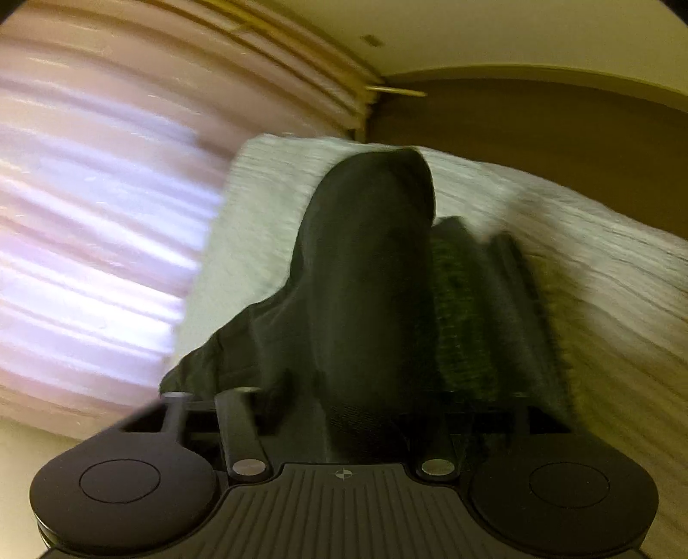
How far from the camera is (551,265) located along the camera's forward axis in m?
0.233

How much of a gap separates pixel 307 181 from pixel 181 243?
1.176 metres

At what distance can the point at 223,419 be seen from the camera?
0.077 metres

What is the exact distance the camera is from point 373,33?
48.38 inches

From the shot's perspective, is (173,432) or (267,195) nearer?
(173,432)

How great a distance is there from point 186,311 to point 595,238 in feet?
3.793

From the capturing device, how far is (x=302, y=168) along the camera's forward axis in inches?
22.61

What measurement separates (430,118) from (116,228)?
1.617 m

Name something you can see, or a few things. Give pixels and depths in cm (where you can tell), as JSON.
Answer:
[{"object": "brown headboard", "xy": [537, 138], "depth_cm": 90.9}, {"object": "green cloth", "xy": [456, 301]}]

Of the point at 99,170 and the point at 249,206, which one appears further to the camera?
the point at 99,170

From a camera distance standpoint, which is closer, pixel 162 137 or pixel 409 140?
pixel 162 137

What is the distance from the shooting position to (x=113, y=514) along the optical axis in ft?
0.115

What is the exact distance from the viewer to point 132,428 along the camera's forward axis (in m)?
0.067

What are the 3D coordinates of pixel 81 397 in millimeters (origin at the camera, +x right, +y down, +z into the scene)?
(-1636, 605, 1407)

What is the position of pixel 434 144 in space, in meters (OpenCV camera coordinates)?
(0.399, -0.699, 1.291)

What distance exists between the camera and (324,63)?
1434 mm

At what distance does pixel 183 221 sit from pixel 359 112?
3.799ft

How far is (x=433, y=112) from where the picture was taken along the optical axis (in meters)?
1.343
